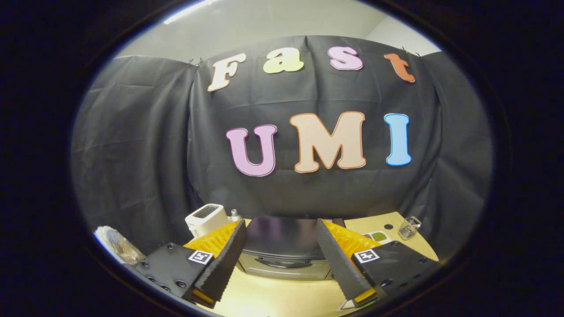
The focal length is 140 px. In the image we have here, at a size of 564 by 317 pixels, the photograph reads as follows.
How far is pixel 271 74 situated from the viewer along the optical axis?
66.9 centimetres

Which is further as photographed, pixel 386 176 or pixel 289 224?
pixel 386 176

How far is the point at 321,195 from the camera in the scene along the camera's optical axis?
71.8 centimetres

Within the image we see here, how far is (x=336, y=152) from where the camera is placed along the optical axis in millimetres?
662

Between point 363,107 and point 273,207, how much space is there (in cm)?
79.3

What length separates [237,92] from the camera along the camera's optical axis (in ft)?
2.39

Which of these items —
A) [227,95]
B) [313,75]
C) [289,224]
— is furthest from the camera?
[227,95]

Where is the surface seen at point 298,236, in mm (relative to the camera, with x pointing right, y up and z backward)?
(38, -249, -386)

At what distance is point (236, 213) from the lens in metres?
0.57

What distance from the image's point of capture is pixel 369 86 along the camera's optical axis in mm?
569

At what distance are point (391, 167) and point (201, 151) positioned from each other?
112.8cm

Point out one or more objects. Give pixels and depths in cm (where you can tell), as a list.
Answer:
- small silver-topped bottle (235, 215): 56.5 cm
- toaster oven (284, 246): 33.6 cm
- clear glass (409, 227)
- white slot toaster (205, 218): 52.5 cm
- table (282, 295)

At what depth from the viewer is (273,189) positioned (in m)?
0.77

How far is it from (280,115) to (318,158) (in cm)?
31.6

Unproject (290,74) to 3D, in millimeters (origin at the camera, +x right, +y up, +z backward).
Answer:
(28, 570, -647)

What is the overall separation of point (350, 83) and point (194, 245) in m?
0.86

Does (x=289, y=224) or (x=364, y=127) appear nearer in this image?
(x=289, y=224)

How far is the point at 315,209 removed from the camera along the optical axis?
73.9cm
